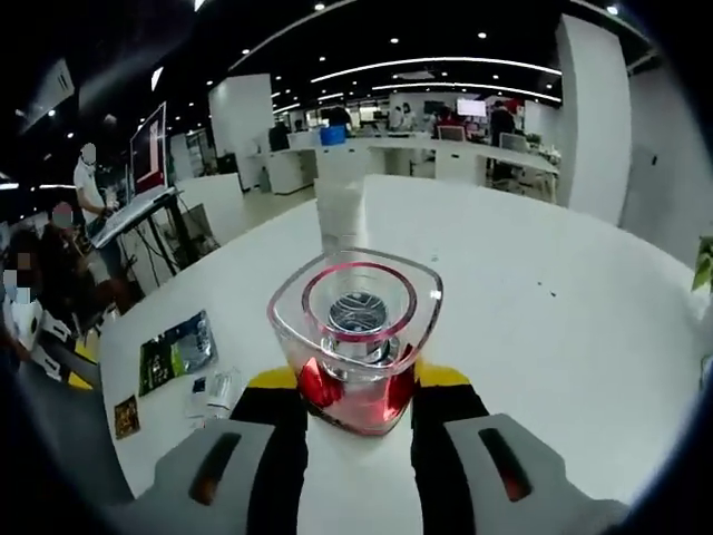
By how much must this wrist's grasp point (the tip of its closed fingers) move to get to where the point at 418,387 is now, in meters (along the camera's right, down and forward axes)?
(0.013, -0.006, -0.045)

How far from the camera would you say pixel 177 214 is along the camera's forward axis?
61.3 cm

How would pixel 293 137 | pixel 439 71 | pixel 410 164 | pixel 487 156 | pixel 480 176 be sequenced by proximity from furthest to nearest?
pixel 439 71
pixel 410 164
pixel 293 137
pixel 480 176
pixel 487 156

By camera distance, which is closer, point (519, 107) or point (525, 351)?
point (525, 351)

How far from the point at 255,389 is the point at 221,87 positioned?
5321 mm

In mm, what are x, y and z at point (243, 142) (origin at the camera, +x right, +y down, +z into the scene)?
(-2212, -2331, 3725)

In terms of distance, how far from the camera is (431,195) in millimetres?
712

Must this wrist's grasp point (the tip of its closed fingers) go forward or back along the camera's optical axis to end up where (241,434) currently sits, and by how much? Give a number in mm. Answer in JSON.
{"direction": "back", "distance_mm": 78}

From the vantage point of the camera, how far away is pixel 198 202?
5.100 feet

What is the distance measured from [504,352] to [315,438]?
0.228 m

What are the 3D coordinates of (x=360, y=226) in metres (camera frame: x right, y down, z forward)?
(0.002, -0.027, 0.173)

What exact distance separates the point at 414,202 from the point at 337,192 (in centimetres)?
54.4

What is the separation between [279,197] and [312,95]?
342.0 centimetres

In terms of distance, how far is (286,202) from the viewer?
3.232m

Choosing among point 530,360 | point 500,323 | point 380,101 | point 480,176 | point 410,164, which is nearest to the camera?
point 530,360

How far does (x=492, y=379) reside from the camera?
0.667 feet

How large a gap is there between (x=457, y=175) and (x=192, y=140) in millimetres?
5422

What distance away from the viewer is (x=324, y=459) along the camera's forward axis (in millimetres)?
155

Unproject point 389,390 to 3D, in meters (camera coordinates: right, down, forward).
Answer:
(0.013, 0.052, 0.086)

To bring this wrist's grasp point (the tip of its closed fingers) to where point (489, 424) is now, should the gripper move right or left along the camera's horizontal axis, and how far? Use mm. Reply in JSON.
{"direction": "right", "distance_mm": 29}

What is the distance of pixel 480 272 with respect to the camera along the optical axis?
36.1 cm

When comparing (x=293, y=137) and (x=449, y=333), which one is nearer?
(x=449, y=333)

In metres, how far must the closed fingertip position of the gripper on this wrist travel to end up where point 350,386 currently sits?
0.049

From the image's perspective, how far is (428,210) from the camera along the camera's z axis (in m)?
0.607

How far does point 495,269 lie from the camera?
0.365 metres

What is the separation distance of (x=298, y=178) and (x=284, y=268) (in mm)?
3536

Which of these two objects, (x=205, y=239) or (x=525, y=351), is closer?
(x=525, y=351)
